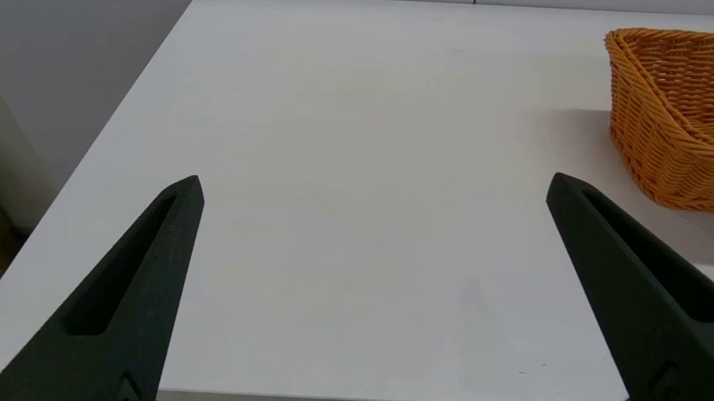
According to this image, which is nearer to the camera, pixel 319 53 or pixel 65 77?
pixel 319 53

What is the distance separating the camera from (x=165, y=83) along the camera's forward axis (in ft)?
1.628

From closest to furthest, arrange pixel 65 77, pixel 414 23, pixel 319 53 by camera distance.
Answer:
pixel 319 53
pixel 414 23
pixel 65 77

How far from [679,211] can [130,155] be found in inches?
19.04

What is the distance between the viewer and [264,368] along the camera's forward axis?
10.91 inches

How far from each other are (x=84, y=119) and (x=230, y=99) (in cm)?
52.7

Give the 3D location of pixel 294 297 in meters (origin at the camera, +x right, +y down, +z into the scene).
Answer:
(-0.043, 0.067, 0.314)

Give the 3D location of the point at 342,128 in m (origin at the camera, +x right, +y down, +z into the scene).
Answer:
(-0.015, -0.071, 0.456)

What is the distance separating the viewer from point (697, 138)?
33.7 cm

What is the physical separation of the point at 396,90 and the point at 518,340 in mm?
305

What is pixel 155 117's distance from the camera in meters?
0.452

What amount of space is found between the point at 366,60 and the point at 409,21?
0.128 metres

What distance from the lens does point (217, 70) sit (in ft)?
1.713

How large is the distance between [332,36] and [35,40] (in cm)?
51.4

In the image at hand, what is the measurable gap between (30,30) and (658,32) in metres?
0.864

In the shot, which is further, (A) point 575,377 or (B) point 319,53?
(B) point 319,53

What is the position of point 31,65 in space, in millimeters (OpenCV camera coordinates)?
(-553, -230, 768)

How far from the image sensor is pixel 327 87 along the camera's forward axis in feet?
1.664

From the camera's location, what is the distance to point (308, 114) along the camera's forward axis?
46.9 centimetres

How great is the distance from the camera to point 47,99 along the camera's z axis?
0.817 meters

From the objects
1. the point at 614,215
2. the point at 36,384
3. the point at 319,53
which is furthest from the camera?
the point at 319,53

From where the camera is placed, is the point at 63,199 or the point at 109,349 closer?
the point at 109,349

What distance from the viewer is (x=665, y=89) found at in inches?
18.18
